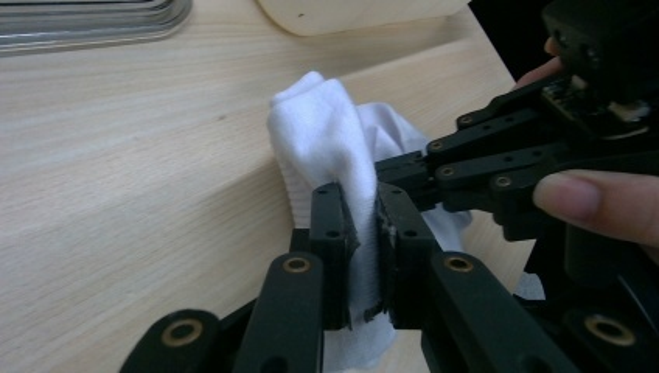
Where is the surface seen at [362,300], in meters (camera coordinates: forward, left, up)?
(0.081, -0.008, -0.027)

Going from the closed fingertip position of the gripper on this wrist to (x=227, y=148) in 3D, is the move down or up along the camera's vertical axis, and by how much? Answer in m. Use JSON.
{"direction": "up", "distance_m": 0.025}

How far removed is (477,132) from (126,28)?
0.16 m

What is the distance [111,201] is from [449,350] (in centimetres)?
11.5

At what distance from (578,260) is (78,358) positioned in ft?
0.69

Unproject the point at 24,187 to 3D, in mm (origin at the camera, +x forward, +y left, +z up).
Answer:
(104, 95, 0)

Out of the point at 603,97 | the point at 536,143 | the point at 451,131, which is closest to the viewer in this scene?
the point at 603,97

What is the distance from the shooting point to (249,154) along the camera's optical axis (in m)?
0.16

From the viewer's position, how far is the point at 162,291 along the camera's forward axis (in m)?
0.12

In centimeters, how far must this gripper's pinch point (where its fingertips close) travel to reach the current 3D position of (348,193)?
2.6

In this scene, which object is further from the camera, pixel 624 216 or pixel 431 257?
pixel 624 216

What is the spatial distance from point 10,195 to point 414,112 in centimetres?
23.3

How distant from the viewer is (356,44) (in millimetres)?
245

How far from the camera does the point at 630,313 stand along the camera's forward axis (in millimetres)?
304

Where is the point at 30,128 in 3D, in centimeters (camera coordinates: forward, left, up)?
(11.0, 9.8, 1.9)

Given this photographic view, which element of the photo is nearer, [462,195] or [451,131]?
[462,195]

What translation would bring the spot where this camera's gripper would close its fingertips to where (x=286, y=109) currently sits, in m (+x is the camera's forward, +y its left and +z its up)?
(-0.016, 0.022, 0.030)

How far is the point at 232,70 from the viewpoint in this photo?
0.553 feet

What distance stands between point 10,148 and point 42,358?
64mm

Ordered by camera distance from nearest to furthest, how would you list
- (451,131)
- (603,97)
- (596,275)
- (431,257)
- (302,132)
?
(431,257), (302,132), (603,97), (596,275), (451,131)

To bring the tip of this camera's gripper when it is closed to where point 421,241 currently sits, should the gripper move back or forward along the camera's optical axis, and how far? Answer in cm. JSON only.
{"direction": "back", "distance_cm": 4.4}

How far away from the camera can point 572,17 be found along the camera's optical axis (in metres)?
0.11

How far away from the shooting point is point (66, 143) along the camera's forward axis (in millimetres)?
114

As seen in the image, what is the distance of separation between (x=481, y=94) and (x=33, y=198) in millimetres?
362

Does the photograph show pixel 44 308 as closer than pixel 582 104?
Yes

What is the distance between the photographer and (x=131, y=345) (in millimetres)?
105

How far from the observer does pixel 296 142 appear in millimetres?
94
